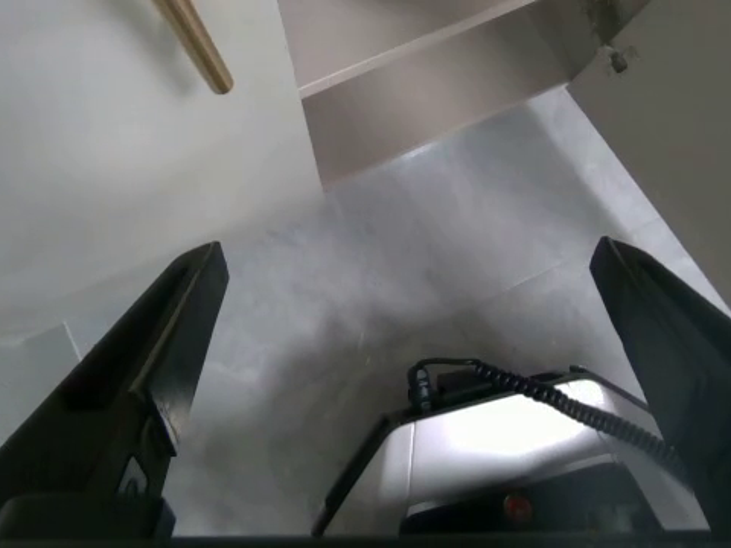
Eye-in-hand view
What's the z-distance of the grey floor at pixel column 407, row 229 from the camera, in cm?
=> The camera is 75.3 centimeters from the grey floor at pixel column 407, row 229.
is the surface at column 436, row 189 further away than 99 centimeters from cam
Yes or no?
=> No.
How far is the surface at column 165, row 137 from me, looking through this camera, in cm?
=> Maybe 30.0 centimeters.
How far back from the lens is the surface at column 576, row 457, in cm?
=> I'd say 53.2 centimeters.
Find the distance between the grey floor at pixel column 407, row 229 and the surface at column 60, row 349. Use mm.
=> I'd say 503 millimeters.
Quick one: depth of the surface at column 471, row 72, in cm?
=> Roughly 65.0 centimeters.
